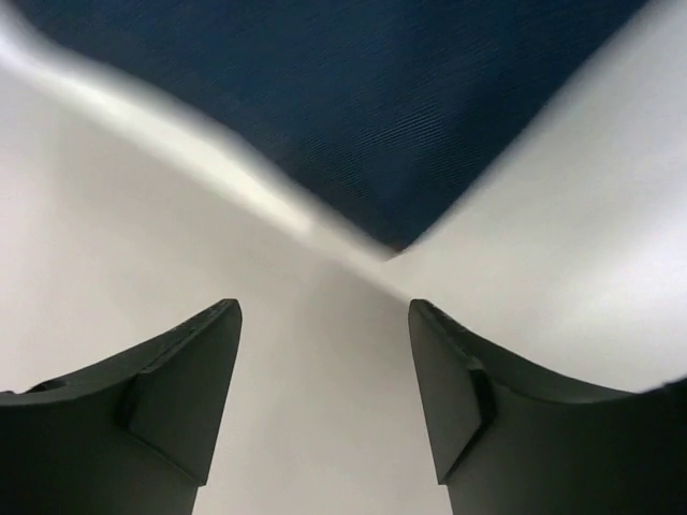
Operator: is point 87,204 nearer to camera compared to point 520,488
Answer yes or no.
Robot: No.
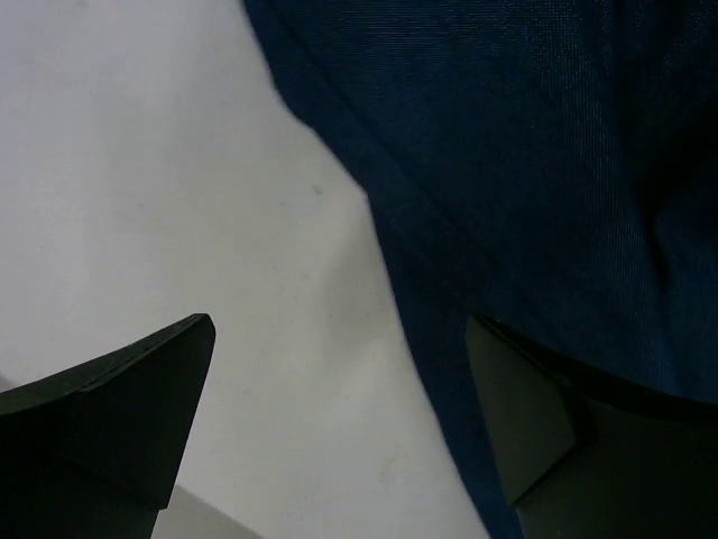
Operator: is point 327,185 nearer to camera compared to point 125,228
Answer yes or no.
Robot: Yes.
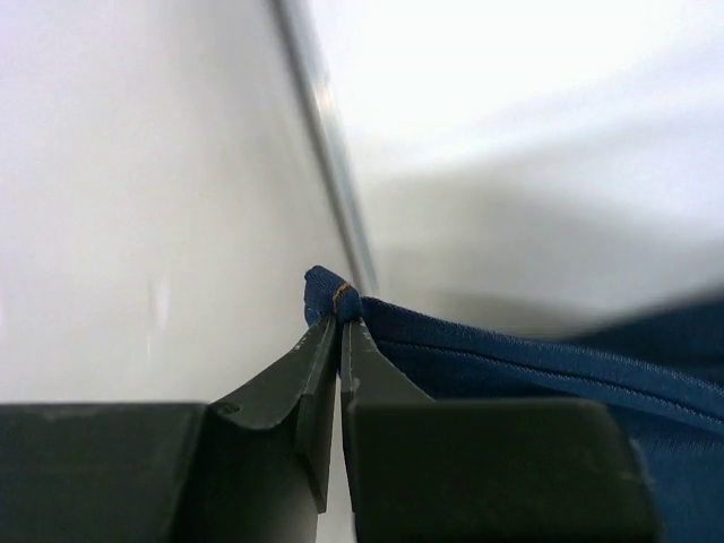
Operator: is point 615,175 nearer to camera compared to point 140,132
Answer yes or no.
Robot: Yes.
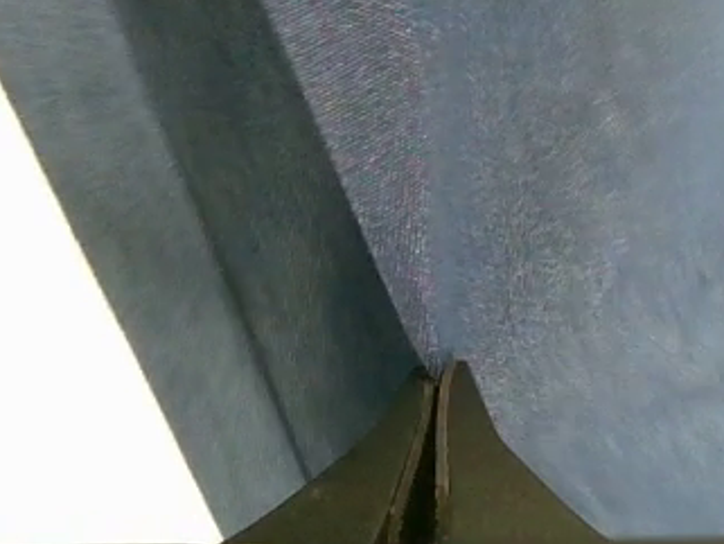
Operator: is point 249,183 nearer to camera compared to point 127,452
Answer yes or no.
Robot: Yes.
